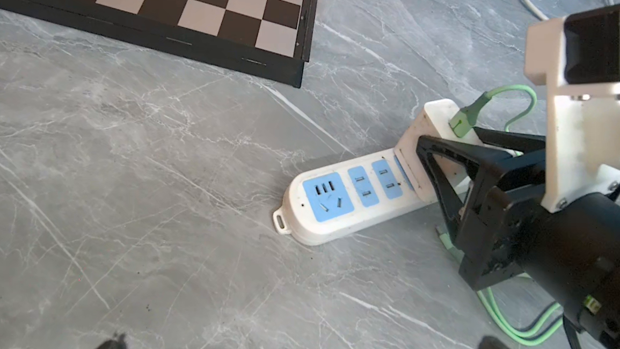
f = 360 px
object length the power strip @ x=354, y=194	12 cm
